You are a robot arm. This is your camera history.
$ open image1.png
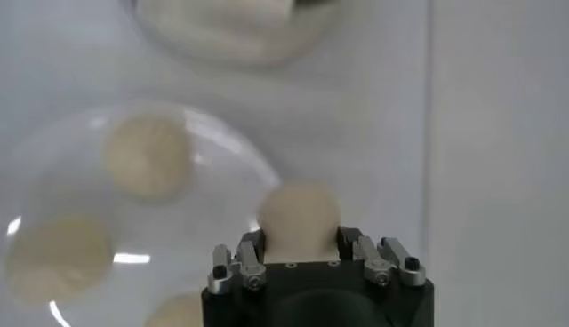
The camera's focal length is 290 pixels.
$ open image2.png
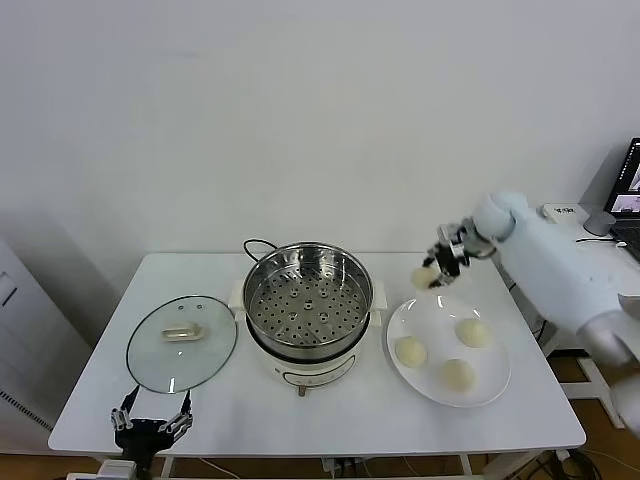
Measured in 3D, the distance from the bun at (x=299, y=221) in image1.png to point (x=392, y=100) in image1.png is 290 mm.
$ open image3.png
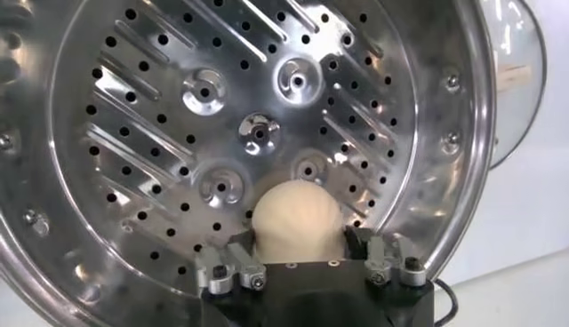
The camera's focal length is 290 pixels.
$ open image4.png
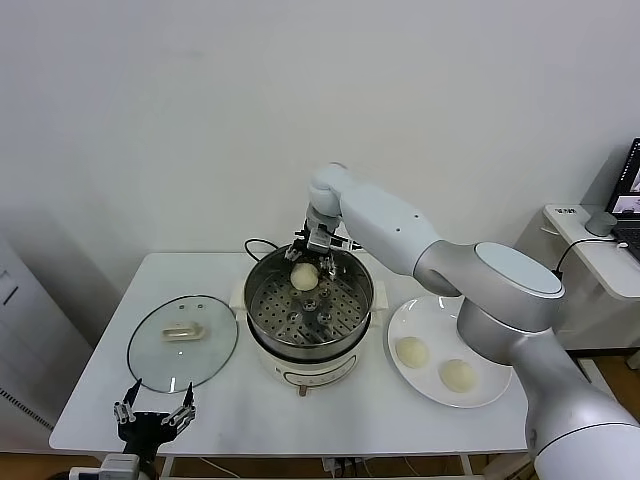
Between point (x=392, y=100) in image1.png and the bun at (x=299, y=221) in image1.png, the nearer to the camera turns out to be the bun at (x=299, y=221) in image1.png.
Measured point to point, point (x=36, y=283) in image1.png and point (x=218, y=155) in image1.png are 210 mm apart.
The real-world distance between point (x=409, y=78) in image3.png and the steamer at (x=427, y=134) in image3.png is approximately 48 mm.
